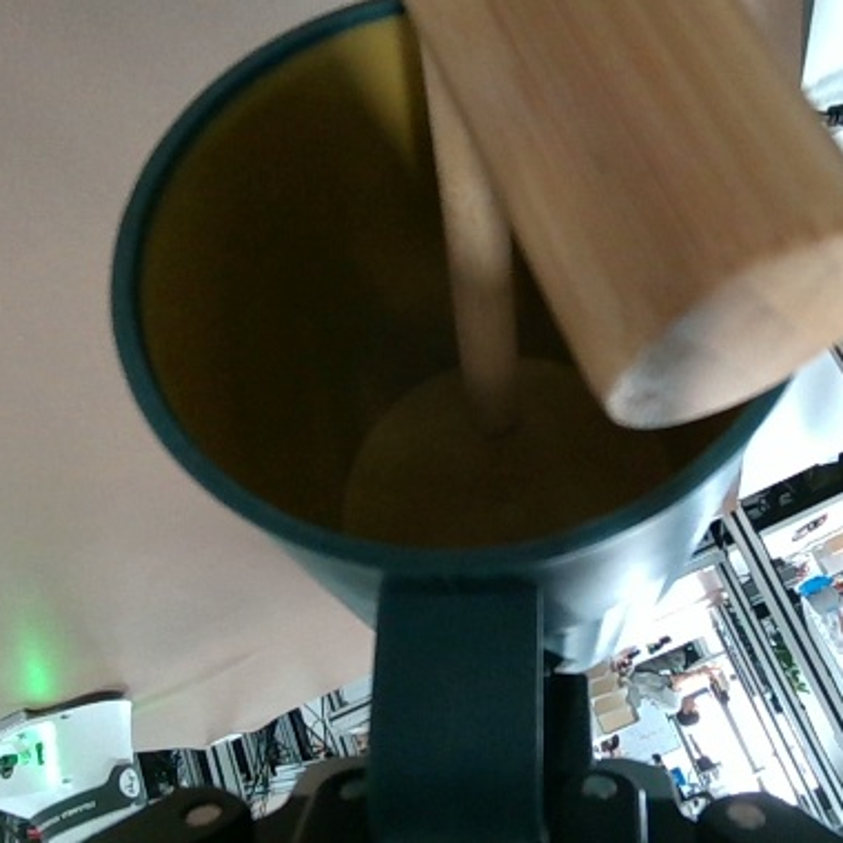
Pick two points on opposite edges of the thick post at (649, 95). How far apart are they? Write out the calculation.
True span ≈ 2.2 cm
Edge pixels: (490, 173), (768, 38)
Span in pixels = √((768 - 490)² + (173 - 38)²) = 309 px
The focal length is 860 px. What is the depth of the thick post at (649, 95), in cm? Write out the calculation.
Distance = focal length · true span / span in pixels = 860 · 2.2 / 309 = 6.1 cm
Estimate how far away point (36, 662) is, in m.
0.927
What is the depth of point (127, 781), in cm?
110.3
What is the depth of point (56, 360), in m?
0.497
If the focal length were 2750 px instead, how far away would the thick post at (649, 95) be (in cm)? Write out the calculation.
Distance = focal length · true span / span in pixels = 2750 · 2.2 / 309 = 19.6 cm
